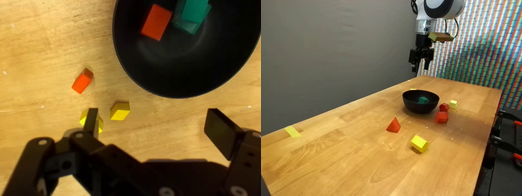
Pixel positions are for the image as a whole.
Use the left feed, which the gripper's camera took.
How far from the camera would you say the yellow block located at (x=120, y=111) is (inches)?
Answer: 12.1 inches
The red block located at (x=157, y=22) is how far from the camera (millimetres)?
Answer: 248 millimetres
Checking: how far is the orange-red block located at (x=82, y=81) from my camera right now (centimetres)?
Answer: 27.7 centimetres
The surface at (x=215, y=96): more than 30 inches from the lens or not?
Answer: No
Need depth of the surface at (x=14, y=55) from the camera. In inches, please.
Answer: 11.3 inches
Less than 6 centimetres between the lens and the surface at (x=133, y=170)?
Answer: No
